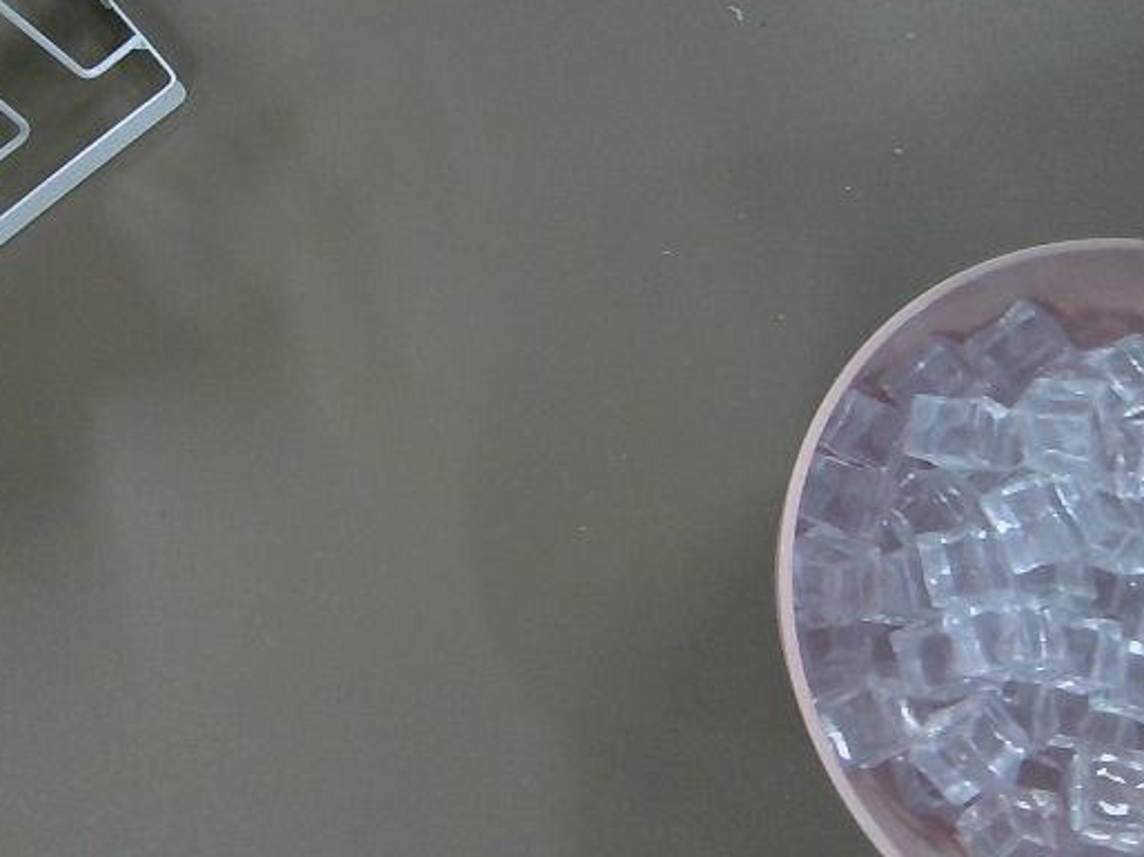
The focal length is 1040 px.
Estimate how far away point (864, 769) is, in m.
0.294
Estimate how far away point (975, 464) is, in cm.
30.9
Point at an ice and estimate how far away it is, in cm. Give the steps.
Position in the image: (1020, 824)
Opposite edges: (955, 825), (1064, 825)
Apparent span = 1064 - 955 = 109 px
True span ≈ 3.2 cm
Distance from the camera = focal length * true span / apparent span = 1040 * 3.2 / 109 = 30.5 cm
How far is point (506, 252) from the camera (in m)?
0.403
